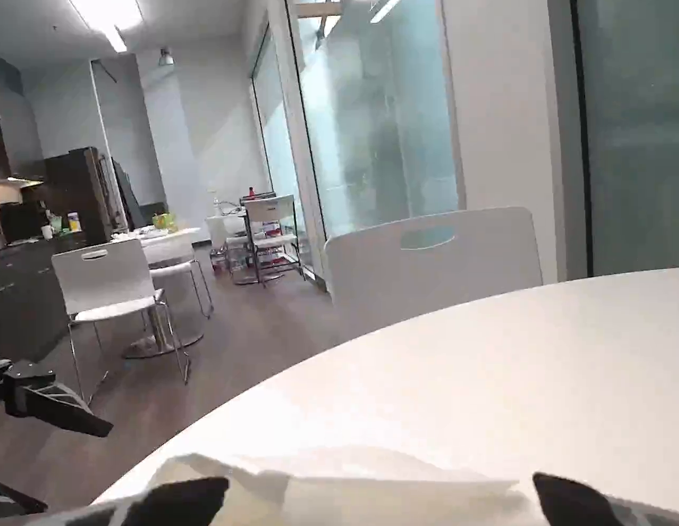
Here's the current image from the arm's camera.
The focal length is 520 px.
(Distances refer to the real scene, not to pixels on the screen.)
How far do you reckon point 323,95 is from point 597,400?
Answer: 3.49 meters
How far do you reckon point 149,22 is from point 222,206?
Answer: 2.14 meters
How far do you reckon point 93,268 is from point 471,39?
Answer: 2.11 meters
